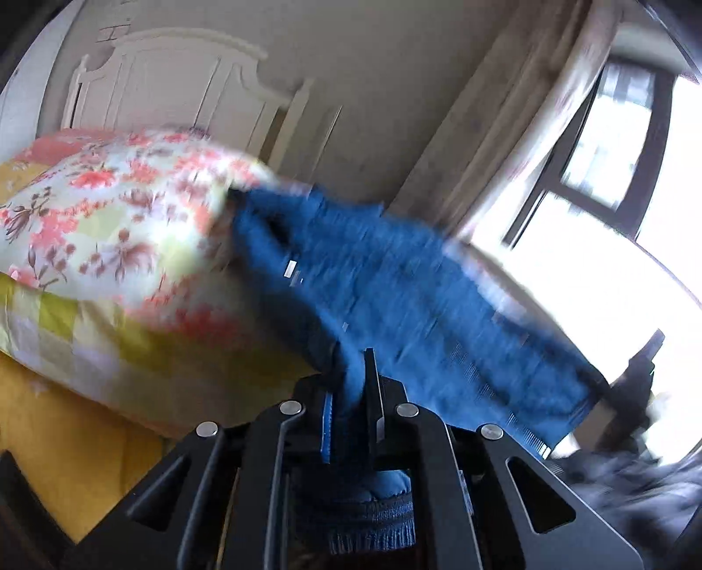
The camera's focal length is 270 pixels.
Q: Could you figure out which of the spot at pixel <552, 300> and the spot at pixel <432, 95> is farther away?
A: spot at pixel <432, 95>
Q: What's the as-the-crow-flies distance from the spot at pixel <432, 95> to the spot at pixel <291, 171> (cm)? Digits only.
A: 91.9
Q: From the camera's point of view, is the spot at pixel <141, 303> more than 11 centimeters away?
A: yes
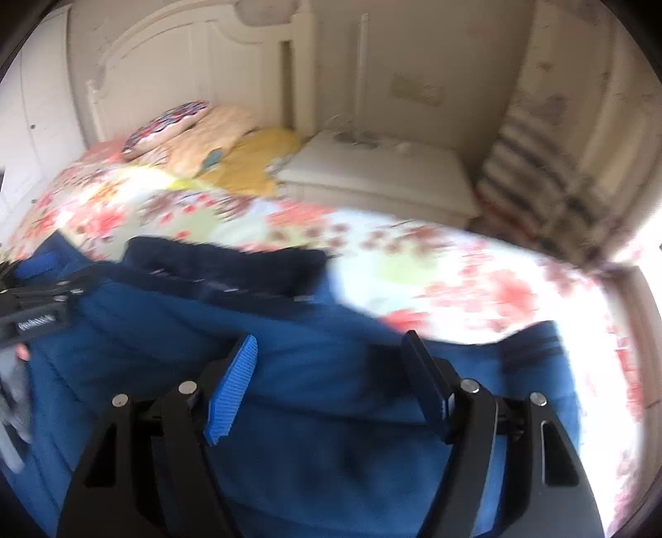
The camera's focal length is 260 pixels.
Q: Could you figure out which of the spot at pixel <204, 267> and the spot at pixel <251, 317> is farther away?
A: spot at pixel <204, 267>
Q: What's the as-the-crow-flies distance from the spot at pixel <417, 118> to the spot at pixel <370, 176> (cm)? Digits only.
A: 36.0
Q: From the camera's point of view, is the spot at pixel <463, 198> more than 30 centimeters away?
A: yes
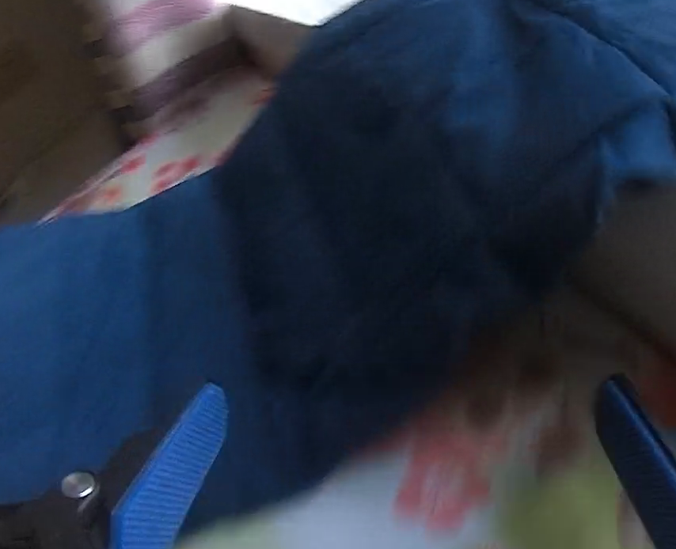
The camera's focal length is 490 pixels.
Q: Could you figure out which of the spot at pixel <325, 416> and the spot at pixel <325, 3> is farther away?
A: spot at pixel <325, 3>
Q: What's the as-the-crow-flies distance from the spot at pixel <325, 3> to the spot at pixel <213, 523> (cm)? Digits only.
A: 28.0
Q: From the camera's point of view, is the spot at pixel <317, 73> more than 9 centimeters away?
A: yes
